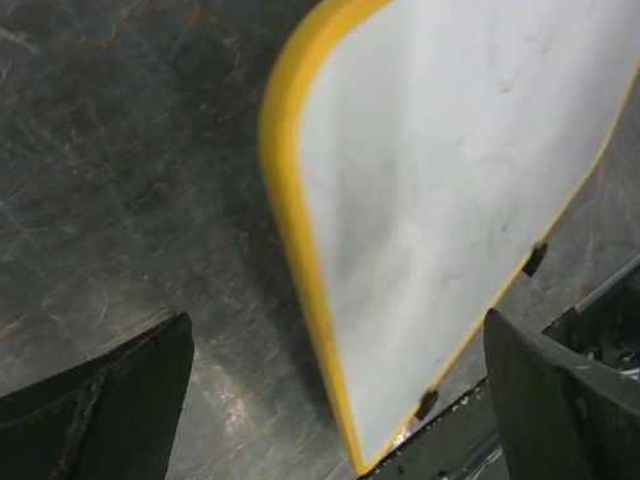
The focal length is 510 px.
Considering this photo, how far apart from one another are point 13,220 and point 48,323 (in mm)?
47

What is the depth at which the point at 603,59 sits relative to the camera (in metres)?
0.28

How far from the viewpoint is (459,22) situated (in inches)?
5.17

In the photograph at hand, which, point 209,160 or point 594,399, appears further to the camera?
point 209,160

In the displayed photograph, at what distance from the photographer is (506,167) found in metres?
0.23

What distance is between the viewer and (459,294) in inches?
10.58

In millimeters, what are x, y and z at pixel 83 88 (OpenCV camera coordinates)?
(-107, -69, 236)

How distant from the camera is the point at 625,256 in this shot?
0.54m

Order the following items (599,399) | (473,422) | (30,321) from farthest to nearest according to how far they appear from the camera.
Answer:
(473,422) > (30,321) > (599,399)

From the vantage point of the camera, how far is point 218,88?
272 millimetres

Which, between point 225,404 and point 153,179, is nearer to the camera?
point 153,179

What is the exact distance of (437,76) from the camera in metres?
0.14

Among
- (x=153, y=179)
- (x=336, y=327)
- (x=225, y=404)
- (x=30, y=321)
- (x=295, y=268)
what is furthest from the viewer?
(x=225, y=404)

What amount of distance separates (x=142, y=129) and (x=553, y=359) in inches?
8.51

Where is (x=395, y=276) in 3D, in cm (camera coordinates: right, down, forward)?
(2.8, 1.3, 18.2)

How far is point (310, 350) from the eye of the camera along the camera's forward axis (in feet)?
1.01

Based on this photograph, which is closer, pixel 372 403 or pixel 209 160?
pixel 372 403

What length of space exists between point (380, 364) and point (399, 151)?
11.0 centimetres

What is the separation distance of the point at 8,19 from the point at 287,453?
26.1 cm

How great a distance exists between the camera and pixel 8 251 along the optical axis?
22.1 centimetres

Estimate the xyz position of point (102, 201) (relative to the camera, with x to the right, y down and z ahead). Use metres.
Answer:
(-0.102, -0.018, 0.241)

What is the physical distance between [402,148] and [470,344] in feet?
0.97

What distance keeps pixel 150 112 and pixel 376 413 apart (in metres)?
0.19
